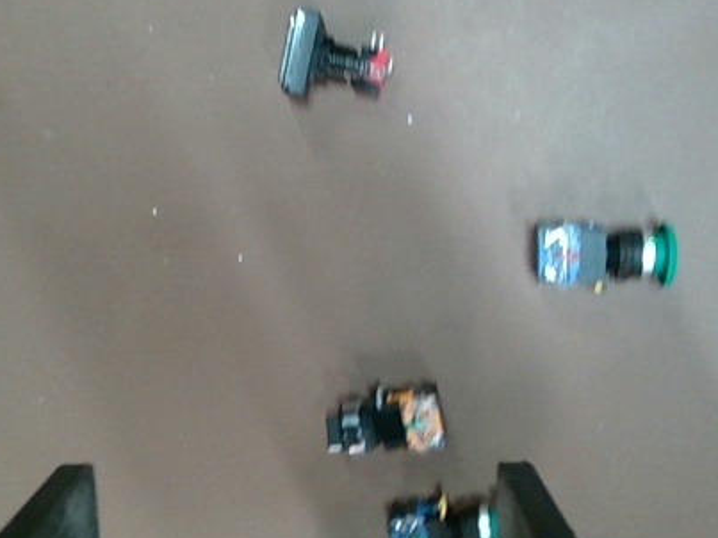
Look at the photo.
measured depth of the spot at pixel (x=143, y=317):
0.482m
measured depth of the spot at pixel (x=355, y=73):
0.413m
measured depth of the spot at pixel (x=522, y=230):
0.433m
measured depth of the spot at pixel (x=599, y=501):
0.458m
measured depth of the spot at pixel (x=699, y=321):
0.428m
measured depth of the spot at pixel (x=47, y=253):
0.484m
